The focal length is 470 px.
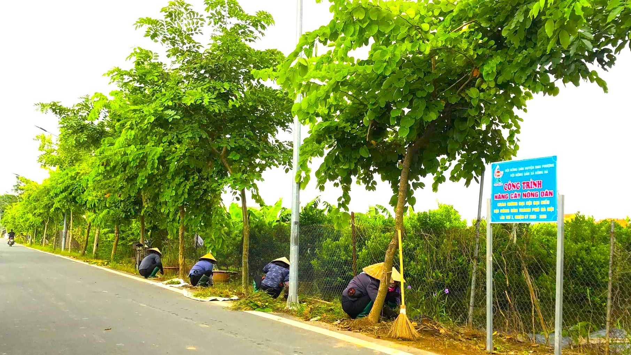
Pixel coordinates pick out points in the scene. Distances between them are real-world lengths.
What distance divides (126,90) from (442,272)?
9.49 meters

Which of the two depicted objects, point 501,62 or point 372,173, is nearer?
point 501,62

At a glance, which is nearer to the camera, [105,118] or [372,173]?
[372,173]

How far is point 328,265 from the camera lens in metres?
10.8

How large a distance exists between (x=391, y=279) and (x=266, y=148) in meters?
5.12

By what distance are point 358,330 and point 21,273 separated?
14061mm

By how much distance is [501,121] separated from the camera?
7055mm

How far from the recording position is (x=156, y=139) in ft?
38.6

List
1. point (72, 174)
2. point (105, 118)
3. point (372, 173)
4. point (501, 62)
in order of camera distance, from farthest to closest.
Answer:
point (72, 174), point (105, 118), point (372, 173), point (501, 62)

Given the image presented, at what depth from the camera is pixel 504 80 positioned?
19.1 feet

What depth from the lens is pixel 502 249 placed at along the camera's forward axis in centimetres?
760

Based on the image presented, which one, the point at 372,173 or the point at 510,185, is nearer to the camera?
the point at 510,185

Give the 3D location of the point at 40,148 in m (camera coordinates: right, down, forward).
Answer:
(-20.38, -2.16, 34.97)

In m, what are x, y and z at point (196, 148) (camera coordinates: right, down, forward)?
(-2.96, -0.72, 11.71)

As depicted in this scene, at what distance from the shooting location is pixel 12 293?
37.3ft

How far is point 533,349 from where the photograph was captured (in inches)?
258

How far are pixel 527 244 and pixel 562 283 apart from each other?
1.76 meters

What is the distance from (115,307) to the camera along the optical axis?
9688mm

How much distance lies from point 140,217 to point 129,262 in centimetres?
408

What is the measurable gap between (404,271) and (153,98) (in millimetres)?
7155

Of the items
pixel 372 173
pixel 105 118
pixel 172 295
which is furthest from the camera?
pixel 105 118

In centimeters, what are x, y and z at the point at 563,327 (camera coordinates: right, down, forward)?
(349, 211, 664)

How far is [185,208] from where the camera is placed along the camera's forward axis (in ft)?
45.6
